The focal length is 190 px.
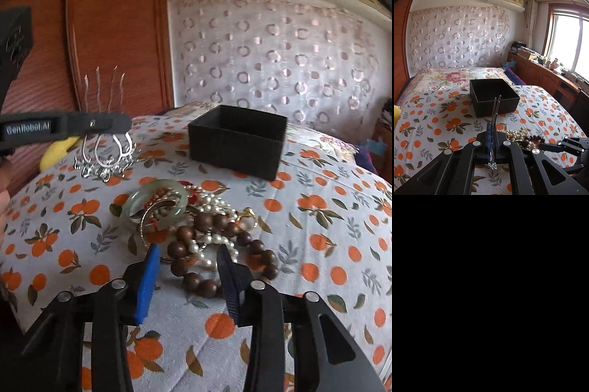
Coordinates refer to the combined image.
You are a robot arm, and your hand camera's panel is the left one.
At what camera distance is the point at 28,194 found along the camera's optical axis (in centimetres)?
23.0

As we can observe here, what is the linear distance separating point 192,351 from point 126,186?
0.654 ft

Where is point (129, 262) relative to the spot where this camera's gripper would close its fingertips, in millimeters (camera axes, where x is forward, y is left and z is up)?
(21, 54, -16)

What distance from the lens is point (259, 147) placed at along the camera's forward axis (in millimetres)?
206

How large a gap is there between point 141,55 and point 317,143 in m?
1.238

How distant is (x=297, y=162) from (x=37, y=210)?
41.1 cm

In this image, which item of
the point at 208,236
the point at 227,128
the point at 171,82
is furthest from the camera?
the point at 171,82

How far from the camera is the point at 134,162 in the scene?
0.897 feet

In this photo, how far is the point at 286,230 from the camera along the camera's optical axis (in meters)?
0.169

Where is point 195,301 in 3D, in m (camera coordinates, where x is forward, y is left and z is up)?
(0.123, -0.001, -0.078)

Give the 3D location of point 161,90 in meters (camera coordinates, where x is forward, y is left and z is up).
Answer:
(1.209, 0.251, 0.790)

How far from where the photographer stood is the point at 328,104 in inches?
55.45

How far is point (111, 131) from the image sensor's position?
12.8 cm

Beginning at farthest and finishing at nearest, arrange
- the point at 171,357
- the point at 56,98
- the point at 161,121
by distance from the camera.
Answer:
1. the point at 56,98
2. the point at 161,121
3. the point at 171,357

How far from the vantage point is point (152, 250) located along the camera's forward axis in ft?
0.346

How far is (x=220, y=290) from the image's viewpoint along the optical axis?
125 mm

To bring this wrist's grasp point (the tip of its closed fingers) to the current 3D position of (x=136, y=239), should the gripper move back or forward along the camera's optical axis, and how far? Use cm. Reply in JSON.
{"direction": "forward", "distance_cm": 4.0}

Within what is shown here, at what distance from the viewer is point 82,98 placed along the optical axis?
683 mm

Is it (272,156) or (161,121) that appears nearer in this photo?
(272,156)

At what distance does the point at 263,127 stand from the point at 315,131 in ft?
3.677

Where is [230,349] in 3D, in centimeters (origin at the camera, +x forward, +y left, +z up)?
(9.3, -2.5, -10.4)

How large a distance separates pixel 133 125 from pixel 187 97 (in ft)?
6.689

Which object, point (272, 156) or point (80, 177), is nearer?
point (272, 156)

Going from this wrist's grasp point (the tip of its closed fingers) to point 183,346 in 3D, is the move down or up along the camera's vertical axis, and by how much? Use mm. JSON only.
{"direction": "down", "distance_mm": 61}

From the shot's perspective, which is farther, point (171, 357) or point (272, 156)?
point (272, 156)

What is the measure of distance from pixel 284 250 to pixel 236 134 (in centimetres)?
13.9

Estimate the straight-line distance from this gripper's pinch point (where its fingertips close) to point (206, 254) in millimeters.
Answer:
30
